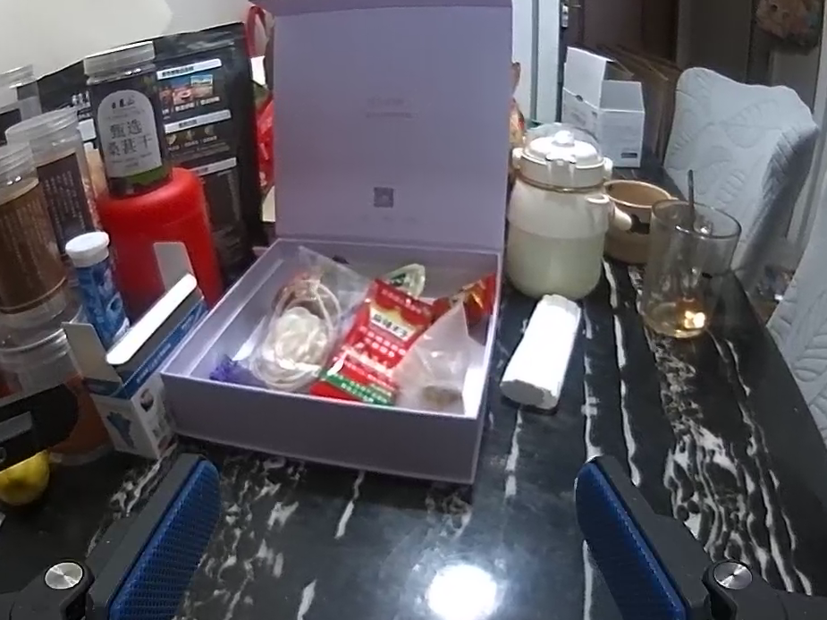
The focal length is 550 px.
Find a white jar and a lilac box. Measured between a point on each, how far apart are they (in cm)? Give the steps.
White jar: pixel (561, 210), depth: about 46.3 cm
Lilac box: pixel (392, 80), depth: about 46.2 cm
Difference across the image: about 18.9 cm
Depth difference = 46.3 - 46.2 = 0.1 cm
Total distance = sqrt(difference across the image^2 + depth difference^2) = sqrt(18.9^2 + 0.1^2) = 18.9 cm
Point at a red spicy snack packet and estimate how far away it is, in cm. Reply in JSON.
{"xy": [392, 318], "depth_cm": 44.4}
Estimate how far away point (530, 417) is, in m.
0.395
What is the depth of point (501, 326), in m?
0.492
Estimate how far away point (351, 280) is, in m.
0.435
